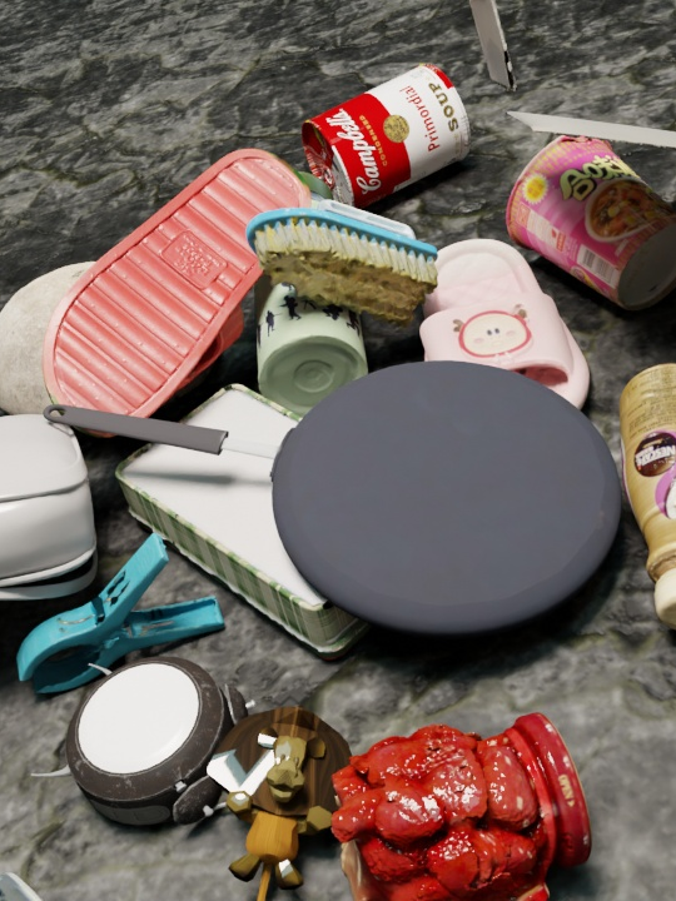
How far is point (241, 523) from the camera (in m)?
0.695
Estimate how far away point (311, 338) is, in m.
0.823
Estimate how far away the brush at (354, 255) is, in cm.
77.6
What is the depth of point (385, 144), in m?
0.928
